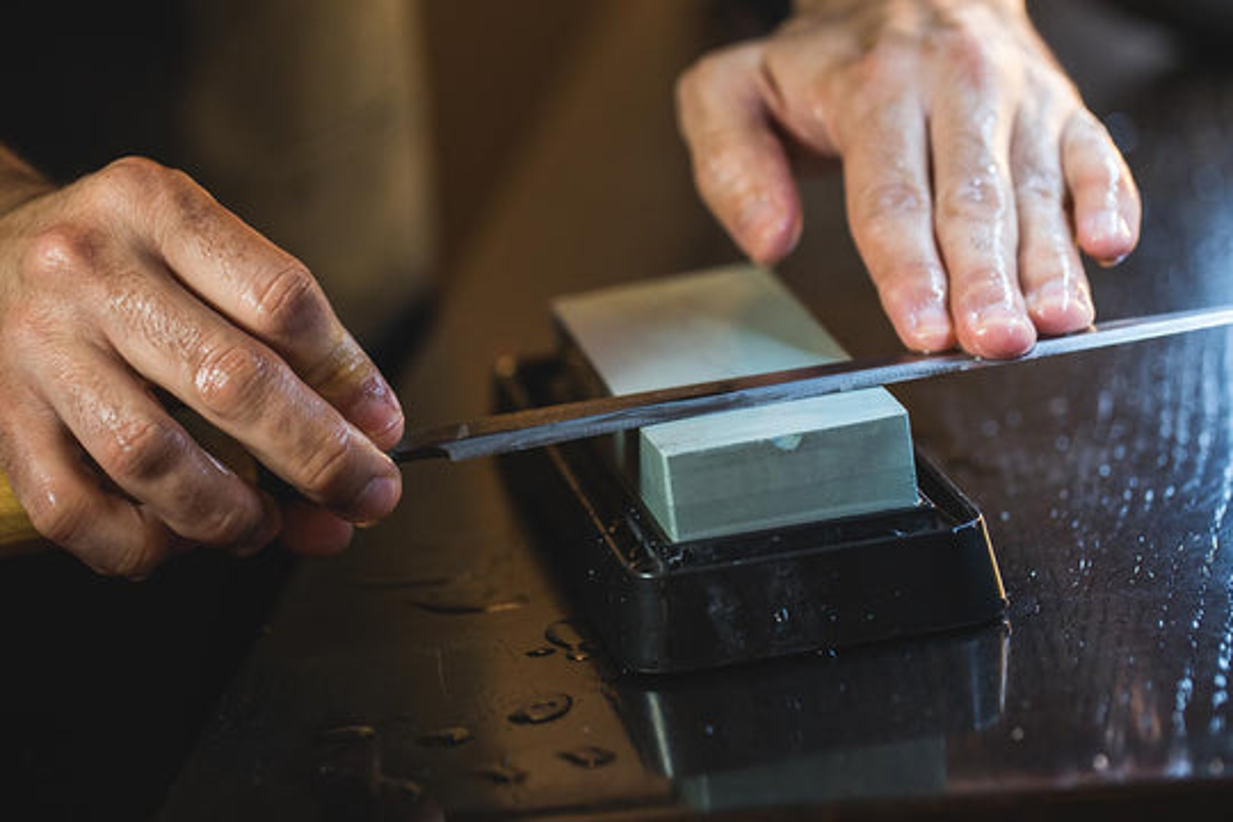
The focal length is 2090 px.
For point column 880, row 76 and point column 108, row 215, whose distance to the camera is larger?
[A] point column 108, row 215 [B] point column 880, row 76
B
The sharpening stone — depth?
[A] 54.6 cm [B] 92.7 cm
A
I'd like the distance from the camera to the black stone holder.
[A] 29.2 cm [B] 53.9 cm
B
Looking at this photo, what's the depth of point column 843, row 667?
[A] 194.1 cm [B] 54.2 cm [C] 102.6 cm
B
Work out how far point column 158, row 190 is from the camera's viewpoint.
[A] 39.6 cm [B] 56.4 cm
B
What is the direct line distance between point column 843, row 667 and the sharpening stone at pixel column 745, row 439?
[A] 10.0 cm [B] 6.4 cm
B
